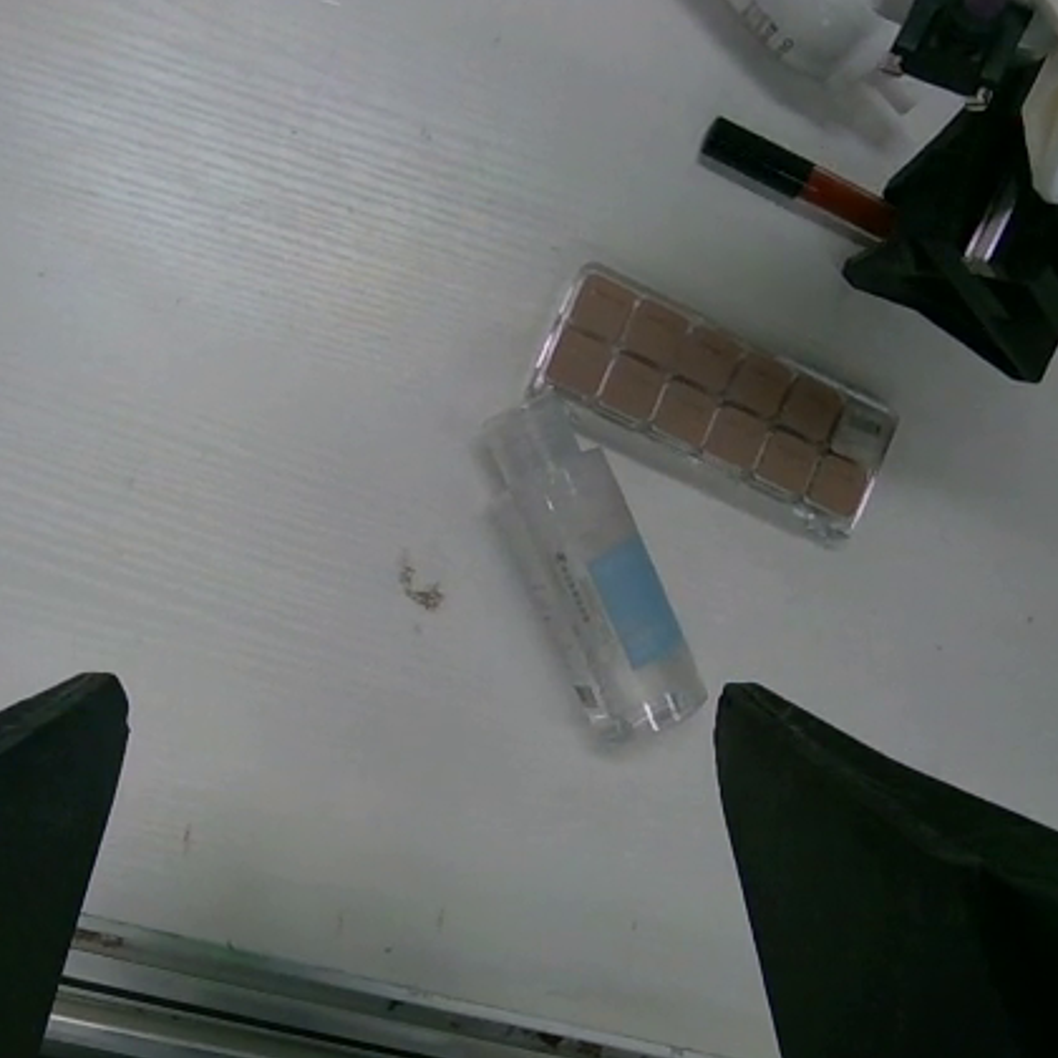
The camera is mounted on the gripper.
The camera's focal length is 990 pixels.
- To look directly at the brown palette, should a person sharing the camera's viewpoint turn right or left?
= right
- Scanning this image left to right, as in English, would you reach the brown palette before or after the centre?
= after
